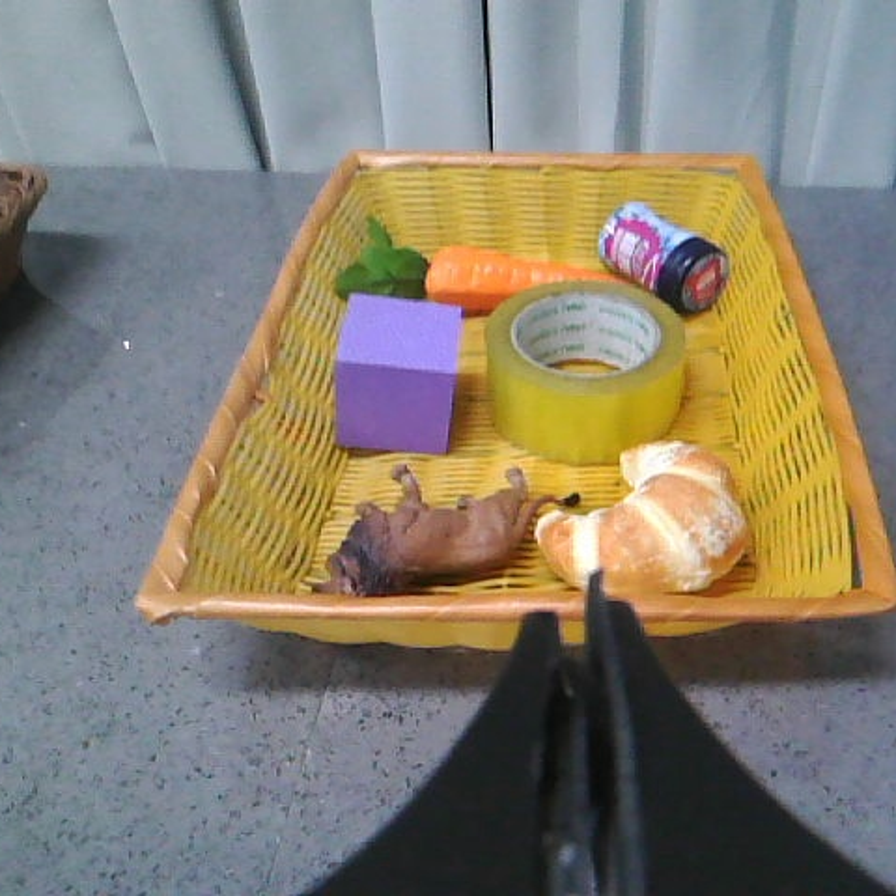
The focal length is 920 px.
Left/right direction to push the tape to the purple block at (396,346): left.
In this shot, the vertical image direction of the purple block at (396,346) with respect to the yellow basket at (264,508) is up.
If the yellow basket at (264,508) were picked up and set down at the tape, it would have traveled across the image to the right.
